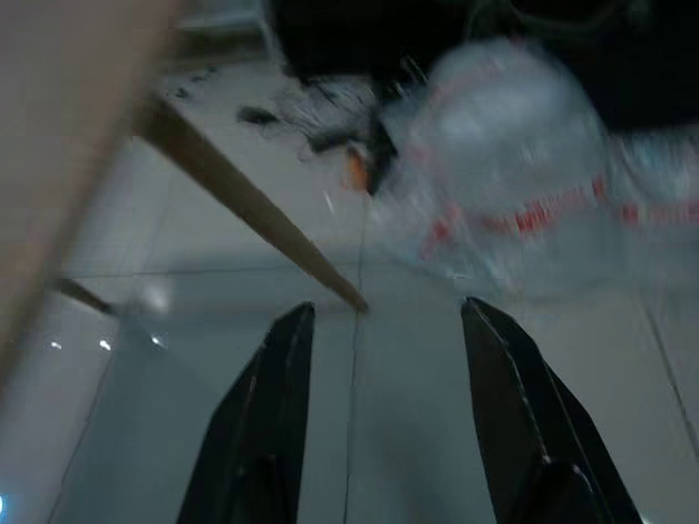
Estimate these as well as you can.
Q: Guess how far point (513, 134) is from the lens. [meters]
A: 0.715 meters
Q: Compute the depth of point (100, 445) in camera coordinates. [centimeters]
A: 85.4 centimeters
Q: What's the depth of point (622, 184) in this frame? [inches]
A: 35.5 inches
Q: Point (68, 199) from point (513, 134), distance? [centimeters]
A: 65.9 centimeters
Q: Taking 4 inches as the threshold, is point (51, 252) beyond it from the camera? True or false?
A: true
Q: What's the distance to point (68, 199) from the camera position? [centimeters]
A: 21.6 centimeters
